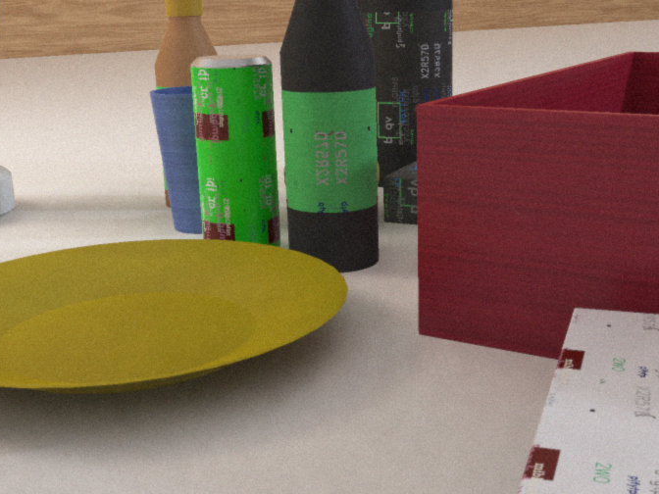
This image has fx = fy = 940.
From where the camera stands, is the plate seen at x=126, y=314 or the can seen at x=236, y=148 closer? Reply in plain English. The plate, I think.
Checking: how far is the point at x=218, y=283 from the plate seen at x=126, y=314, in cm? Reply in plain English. Straight line: 6.1 cm.
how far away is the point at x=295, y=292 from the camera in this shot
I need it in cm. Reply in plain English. 52.3 cm or so.
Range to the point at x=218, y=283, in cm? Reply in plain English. I'd say 56.3 cm.
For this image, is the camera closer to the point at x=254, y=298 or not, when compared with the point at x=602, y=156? no
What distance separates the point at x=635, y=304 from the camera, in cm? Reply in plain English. The point at x=635, y=304 sits about 42.3 cm away.
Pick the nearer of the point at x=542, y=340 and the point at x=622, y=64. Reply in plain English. The point at x=542, y=340 is closer.
